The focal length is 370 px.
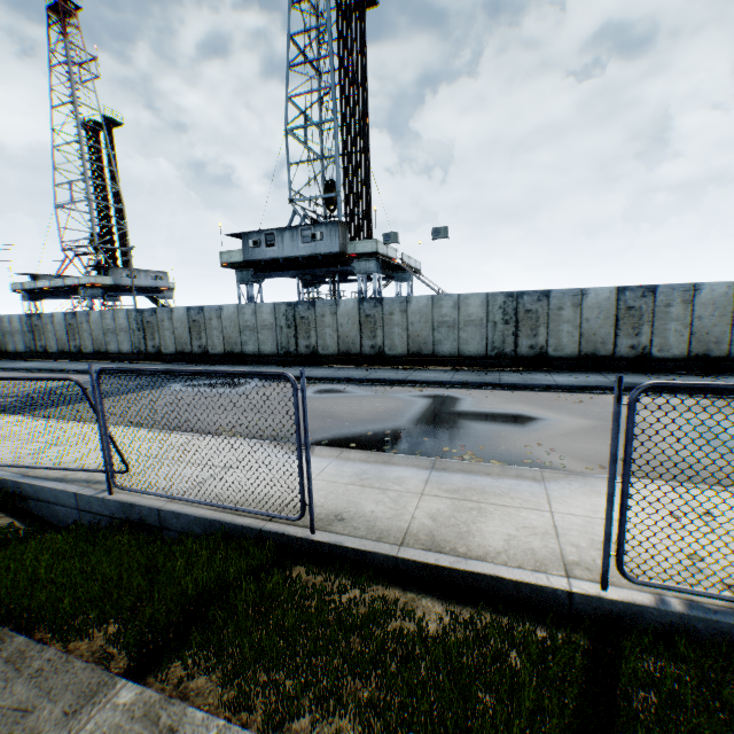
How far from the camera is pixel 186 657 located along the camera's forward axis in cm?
331

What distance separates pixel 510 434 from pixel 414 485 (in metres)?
3.90

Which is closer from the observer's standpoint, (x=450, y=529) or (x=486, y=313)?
(x=450, y=529)

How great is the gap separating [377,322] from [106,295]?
1489 inches

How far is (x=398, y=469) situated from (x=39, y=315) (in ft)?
105

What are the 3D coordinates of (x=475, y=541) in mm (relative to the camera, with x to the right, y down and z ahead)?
(1353, 2184, 4582)

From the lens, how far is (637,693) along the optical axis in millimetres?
2887

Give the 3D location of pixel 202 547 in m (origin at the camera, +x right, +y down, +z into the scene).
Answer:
(-2.12, 2.33, 4.74)

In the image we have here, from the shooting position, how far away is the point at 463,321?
16.8 meters

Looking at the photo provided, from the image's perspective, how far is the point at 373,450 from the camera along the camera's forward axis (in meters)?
8.19

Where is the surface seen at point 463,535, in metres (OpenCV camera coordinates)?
(1.25, 2.17, 4.73)

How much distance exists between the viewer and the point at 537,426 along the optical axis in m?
9.38

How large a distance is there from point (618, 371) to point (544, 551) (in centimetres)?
1343

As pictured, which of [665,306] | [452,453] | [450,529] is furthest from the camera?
[665,306]

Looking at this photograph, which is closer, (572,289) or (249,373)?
(249,373)

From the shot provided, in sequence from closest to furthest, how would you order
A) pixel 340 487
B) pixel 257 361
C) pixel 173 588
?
pixel 173 588 < pixel 340 487 < pixel 257 361

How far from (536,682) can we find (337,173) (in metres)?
27.3

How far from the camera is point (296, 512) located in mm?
5410

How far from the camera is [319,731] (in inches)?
108

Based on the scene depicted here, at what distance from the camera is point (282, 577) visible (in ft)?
13.8

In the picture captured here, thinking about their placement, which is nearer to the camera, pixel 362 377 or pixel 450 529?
pixel 450 529

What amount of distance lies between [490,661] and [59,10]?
63.2 m

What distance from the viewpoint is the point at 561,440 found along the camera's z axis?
8320mm
